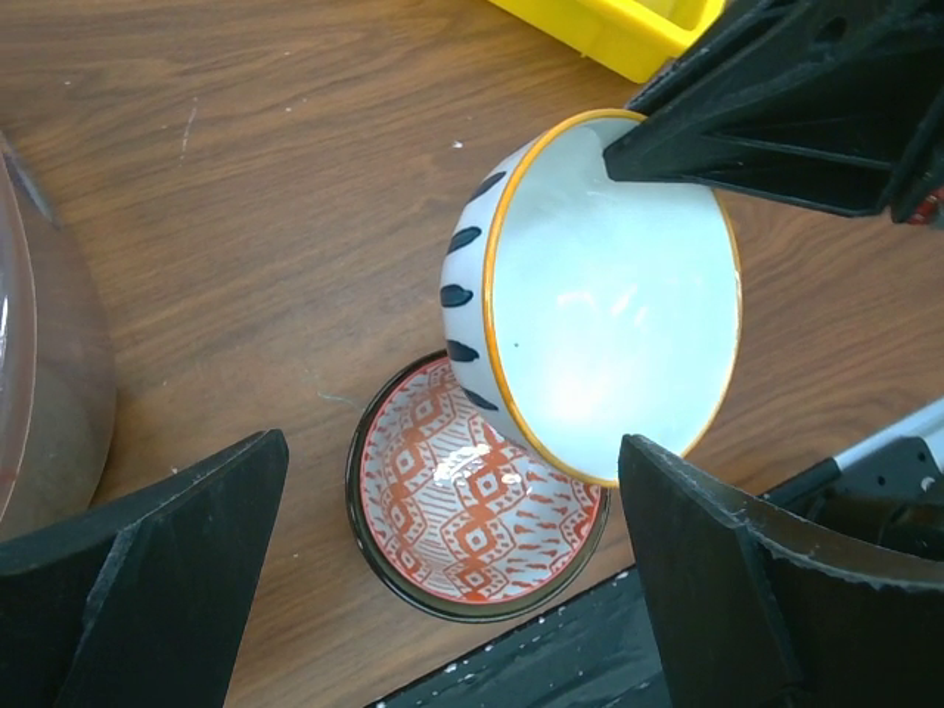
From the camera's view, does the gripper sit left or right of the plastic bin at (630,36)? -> left
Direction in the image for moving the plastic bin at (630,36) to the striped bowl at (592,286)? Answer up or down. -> down
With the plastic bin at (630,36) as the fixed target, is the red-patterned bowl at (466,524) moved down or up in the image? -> up
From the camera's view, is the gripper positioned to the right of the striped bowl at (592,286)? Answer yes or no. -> No.
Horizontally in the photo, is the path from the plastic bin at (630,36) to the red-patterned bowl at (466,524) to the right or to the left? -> left
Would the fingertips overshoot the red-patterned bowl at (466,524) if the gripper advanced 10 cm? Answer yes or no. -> Yes.
